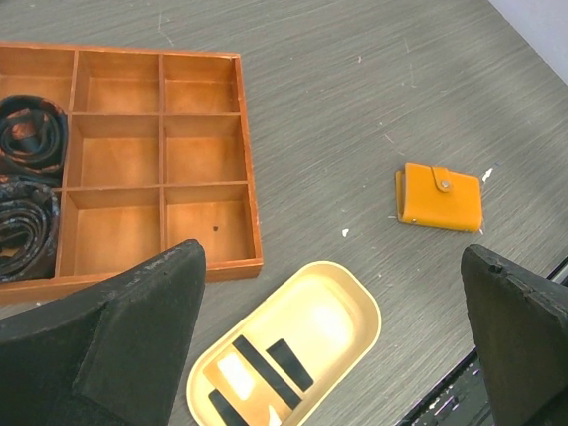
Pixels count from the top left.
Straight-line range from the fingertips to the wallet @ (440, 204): 40.3 centimeters.
